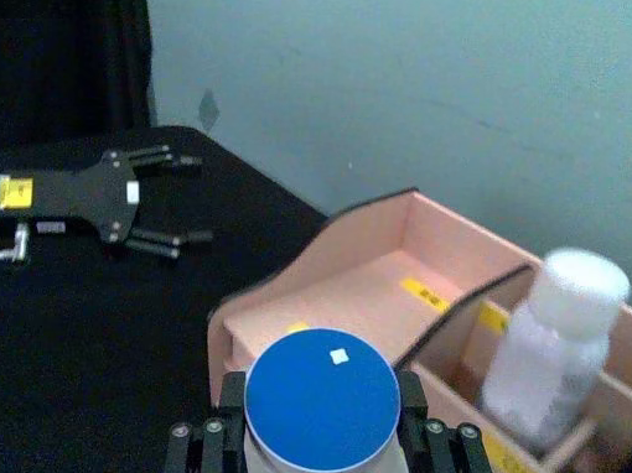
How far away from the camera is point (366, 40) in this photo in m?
0.505

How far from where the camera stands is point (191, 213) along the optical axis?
60.3cm

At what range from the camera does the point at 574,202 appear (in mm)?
390

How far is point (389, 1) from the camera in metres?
0.468

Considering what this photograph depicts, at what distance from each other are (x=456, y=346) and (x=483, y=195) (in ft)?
0.628

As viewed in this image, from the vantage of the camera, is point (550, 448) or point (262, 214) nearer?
point (550, 448)

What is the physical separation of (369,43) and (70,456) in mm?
449

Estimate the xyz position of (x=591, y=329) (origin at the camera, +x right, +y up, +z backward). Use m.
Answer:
(0.117, -0.040, -0.210)

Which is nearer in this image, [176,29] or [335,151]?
[335,151]

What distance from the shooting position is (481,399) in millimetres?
265

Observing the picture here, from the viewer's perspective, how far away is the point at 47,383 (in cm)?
36.4

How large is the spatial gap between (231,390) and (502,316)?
0.198 m

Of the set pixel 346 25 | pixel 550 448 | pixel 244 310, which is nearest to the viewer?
pixel 550 448

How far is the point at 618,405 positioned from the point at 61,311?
1.387ft

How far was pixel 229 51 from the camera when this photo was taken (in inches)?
27.85

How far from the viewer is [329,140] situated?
59.5 centimetres

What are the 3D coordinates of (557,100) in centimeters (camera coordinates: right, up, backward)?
(18.4, 10.4, -37.8)

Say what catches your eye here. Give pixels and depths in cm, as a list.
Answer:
- blue-lidded jar [324, 401]: 14.3 cm
